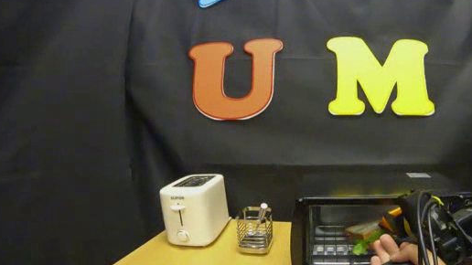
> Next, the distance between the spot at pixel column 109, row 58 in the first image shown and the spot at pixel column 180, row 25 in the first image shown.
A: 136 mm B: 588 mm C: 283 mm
C
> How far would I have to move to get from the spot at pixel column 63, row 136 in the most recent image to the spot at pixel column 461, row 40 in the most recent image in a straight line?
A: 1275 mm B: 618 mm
A
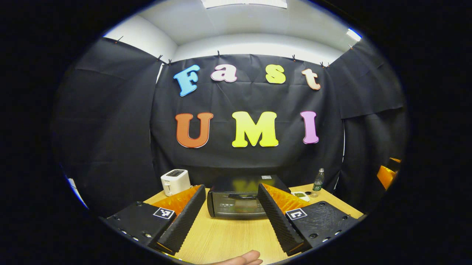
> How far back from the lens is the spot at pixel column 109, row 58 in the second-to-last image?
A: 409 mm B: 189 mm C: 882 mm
C
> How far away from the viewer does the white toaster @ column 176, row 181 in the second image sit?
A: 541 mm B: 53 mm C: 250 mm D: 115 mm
A
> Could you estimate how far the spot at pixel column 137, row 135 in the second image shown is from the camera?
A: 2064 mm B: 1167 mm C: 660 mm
C
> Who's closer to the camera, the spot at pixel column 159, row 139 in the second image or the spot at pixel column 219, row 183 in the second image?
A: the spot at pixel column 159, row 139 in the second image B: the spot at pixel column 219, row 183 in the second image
B
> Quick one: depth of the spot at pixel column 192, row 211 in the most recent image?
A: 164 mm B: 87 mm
B
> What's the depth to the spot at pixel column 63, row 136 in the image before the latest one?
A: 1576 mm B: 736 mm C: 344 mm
B
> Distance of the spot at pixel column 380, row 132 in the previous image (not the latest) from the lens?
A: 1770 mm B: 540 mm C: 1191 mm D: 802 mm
D
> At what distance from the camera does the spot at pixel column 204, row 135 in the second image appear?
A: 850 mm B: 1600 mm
A
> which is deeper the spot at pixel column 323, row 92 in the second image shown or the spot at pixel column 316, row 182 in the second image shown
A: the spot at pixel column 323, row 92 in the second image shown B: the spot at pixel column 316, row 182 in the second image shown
A
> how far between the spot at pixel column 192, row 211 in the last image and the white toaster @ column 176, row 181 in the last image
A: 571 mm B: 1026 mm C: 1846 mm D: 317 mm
A
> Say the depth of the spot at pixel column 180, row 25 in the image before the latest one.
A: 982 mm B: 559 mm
A
